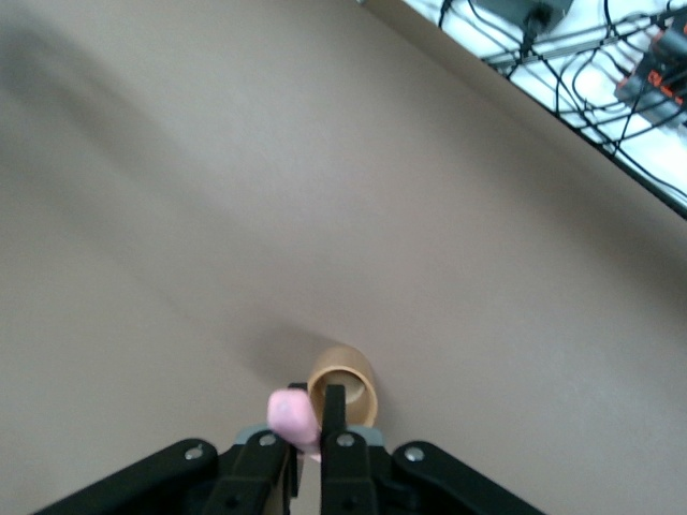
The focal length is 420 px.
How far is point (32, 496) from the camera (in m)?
0.56
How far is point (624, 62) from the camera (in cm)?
56.8
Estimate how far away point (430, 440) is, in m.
0.56
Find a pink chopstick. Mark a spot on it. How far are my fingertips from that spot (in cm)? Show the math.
Where the fingertips would meet: at (318, 410), depth: about 16.4 cm
Pink chopstick: at (292, 420), depth: about 12.0 cm
Forward = object depth - fingertip depth = 12.0 - 16.4 = -4.4 cm
Right of the fingertips: about -0.5 cm
Down from the fingertips: about -1.3 cm
Total distance = sqrt(forward^2 + right^2 + down^2) = sqrt((-4.4)^2 + (-0.5)^2 + (-1.3)^2) = 4.6 cm
